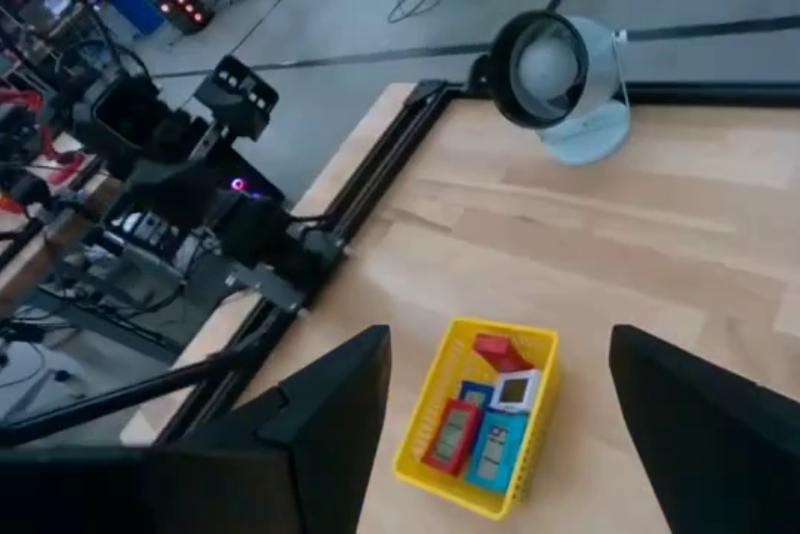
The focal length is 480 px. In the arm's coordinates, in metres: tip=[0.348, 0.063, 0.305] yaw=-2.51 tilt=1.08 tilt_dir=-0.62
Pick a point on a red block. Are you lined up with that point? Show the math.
Red block: pixel (502, 353)
Spot straight below the gripper: (705, 528)
Error right in the image ≈ -0.123 m
Error up in the image ≈ 0.138 m
Image right, in the arm's axes = (cos(yaw), sin(yaw)) = (cos(-2.51), sin(-2.51)) = (-0.807, -0.590)
Image up, in the arm's axes = (-sin(yaw), cos(yaw)) = (0.590, -0.807)
Move = error right × image right + error up × image up = -0.123 × (-0.807, -0.590) + 0.138 × (0.590, -0.807) = (0.181, -0.039) m
Target = tip + move = (0.348, 0.063) + (0.181, -0.039) = (0.529, 0.024) m
Distance to move = √(0.181² + (-0.039)²) = 0.185 m
Lined up (within 0.02 m)? 0.185 ≥ 0.02, so no
